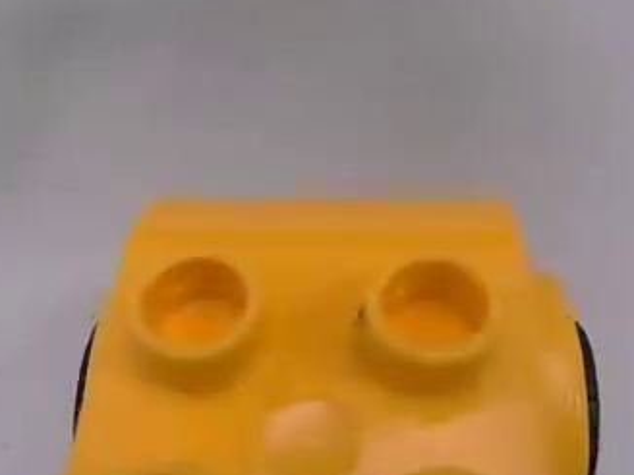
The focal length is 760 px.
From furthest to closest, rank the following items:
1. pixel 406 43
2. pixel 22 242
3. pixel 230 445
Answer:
pixel 406 43
pixel 22 242
pixel 230 445

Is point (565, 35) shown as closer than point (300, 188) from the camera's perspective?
No

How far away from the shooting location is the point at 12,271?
13.0 cm

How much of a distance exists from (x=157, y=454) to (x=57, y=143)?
9.7cm

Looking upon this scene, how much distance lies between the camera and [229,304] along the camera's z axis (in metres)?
0.078

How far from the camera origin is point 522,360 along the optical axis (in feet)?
0.231

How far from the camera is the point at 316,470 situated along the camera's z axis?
66 millimetres

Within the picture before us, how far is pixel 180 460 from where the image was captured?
0.221 feet

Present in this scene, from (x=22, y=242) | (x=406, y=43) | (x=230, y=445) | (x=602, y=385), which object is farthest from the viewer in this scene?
(x=406, y=43)

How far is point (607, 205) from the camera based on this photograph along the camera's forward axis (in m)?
0.136

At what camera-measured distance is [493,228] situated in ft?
0.261

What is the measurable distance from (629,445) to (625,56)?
9.2 centimetres

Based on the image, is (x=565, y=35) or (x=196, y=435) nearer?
(x=196, y=435)

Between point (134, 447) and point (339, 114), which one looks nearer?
point (134, 447)

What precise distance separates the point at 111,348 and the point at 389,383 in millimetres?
27

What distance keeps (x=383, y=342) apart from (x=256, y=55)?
0.363 feet

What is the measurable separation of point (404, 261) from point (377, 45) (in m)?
0.104

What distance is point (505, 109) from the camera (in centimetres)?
15.3

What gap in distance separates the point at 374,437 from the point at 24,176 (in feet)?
0.335

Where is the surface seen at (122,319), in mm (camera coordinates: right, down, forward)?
(-19, 8, 74)

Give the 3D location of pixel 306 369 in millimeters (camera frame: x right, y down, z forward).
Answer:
(-1, 12, 71)

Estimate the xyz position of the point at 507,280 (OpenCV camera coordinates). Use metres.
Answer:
(0.019, 0.004, 0.075)

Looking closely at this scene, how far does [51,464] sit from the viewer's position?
10.8 centimetres
